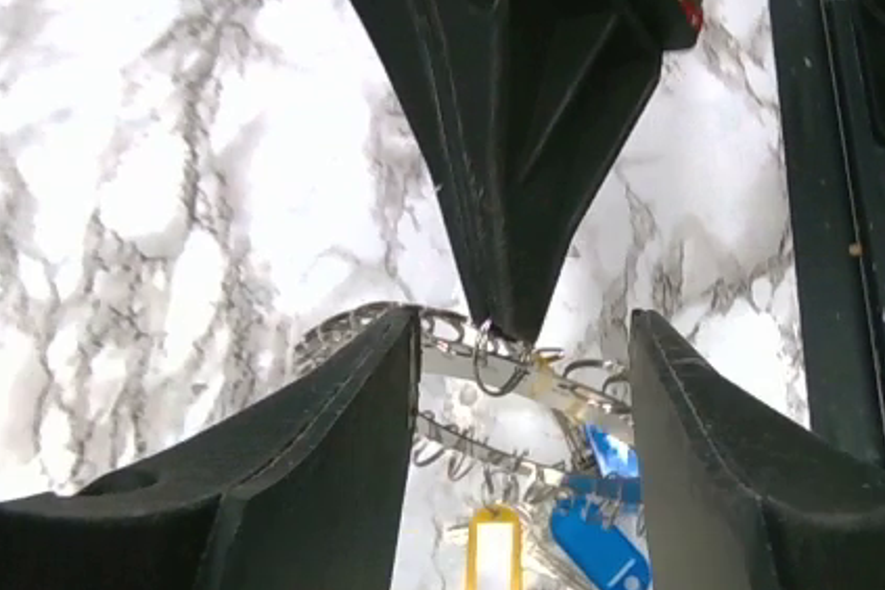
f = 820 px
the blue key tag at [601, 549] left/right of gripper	Right
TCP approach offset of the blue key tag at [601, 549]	3.0 centimeters
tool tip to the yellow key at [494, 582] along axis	1.9 centimeters
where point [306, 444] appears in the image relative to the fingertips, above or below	Below
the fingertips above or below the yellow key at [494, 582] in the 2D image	Above
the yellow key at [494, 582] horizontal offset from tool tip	1.9 centimeters left
